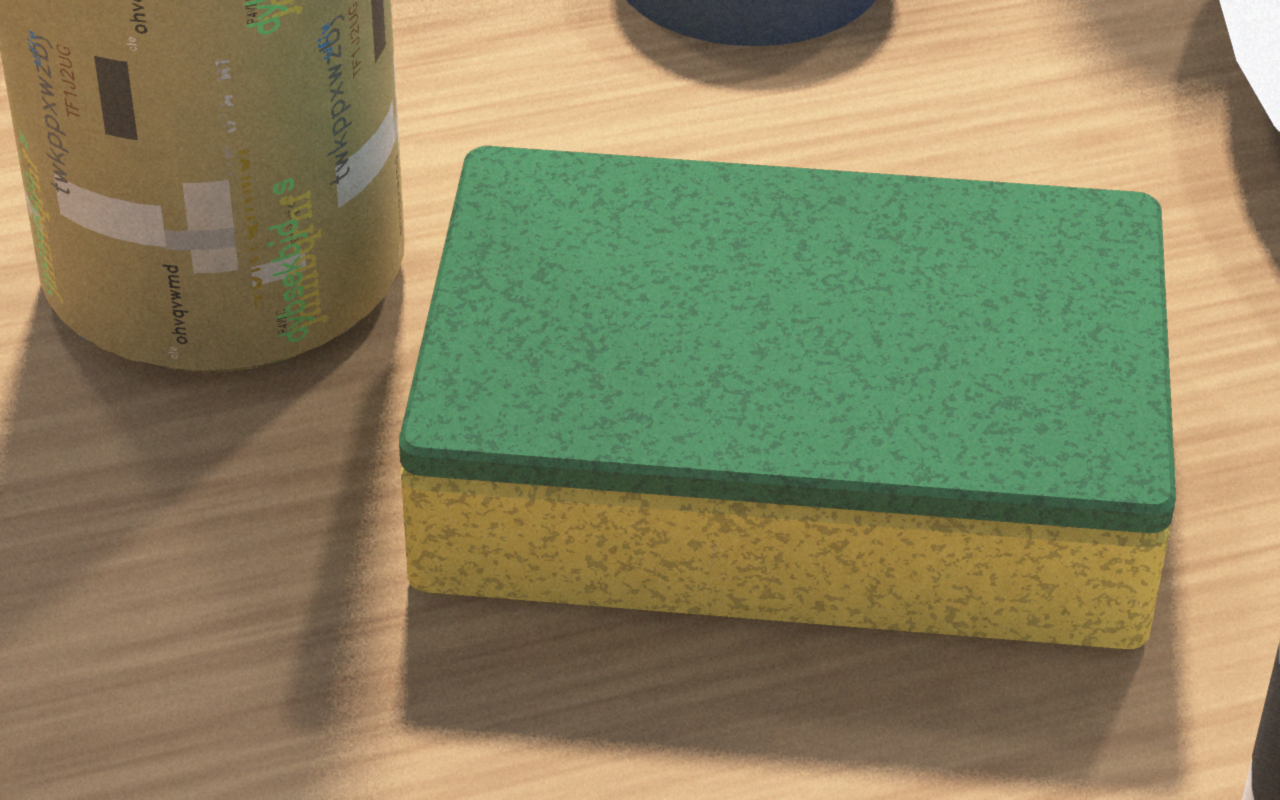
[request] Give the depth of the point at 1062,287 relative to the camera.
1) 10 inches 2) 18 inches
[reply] 2
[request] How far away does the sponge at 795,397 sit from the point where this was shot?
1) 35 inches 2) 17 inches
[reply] 2
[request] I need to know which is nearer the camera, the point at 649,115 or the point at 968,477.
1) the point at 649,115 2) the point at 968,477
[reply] 2
